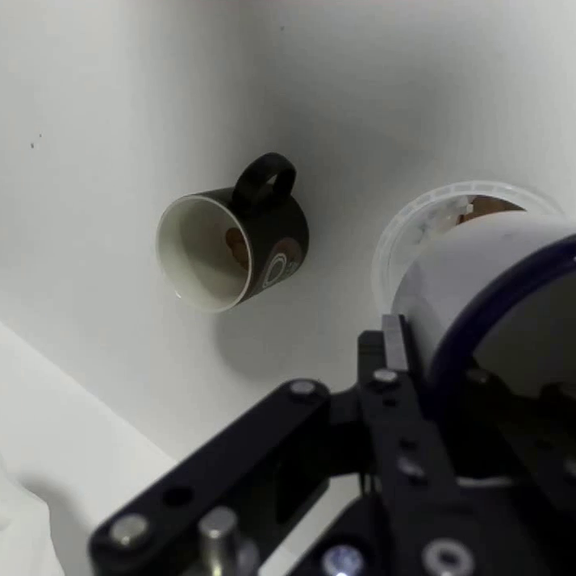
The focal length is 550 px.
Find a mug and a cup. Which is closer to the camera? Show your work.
Mug: pixel (575, 298), depth ≈ 19.5 cm
Cup: pixel (231, 244), depth ≈ 49.2 cm
Comparison: 19.5 < 49.2
Closer to the camera: mug
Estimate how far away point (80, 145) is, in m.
0.562
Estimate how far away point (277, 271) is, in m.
0.431
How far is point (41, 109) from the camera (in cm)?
57.5
